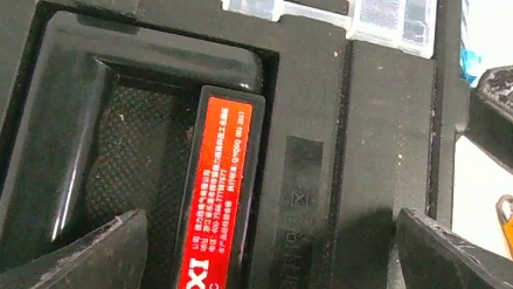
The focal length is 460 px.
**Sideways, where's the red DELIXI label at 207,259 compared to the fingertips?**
Close to 1.8 centimeters to the left.

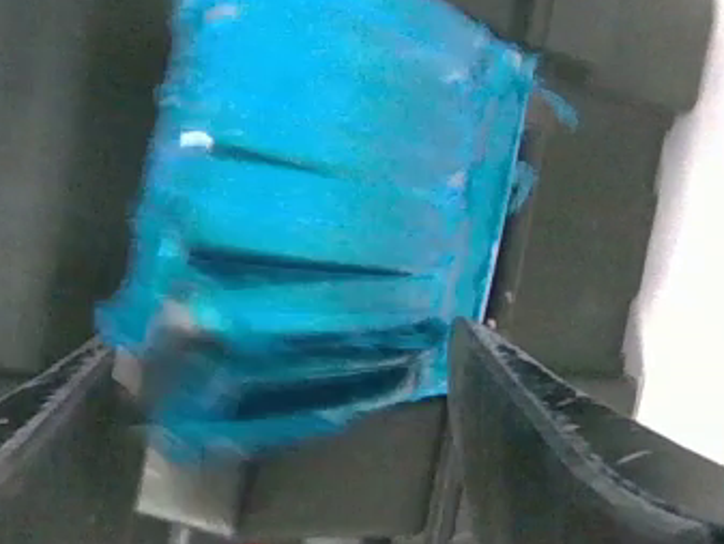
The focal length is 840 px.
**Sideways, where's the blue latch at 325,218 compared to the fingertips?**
Close to 0.5 centimeters to the right.

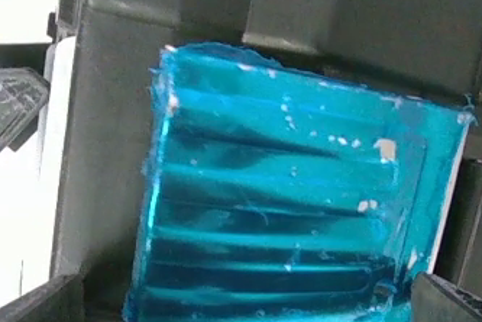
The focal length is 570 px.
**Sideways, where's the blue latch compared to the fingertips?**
Close to 1.1 centimeters to the right.

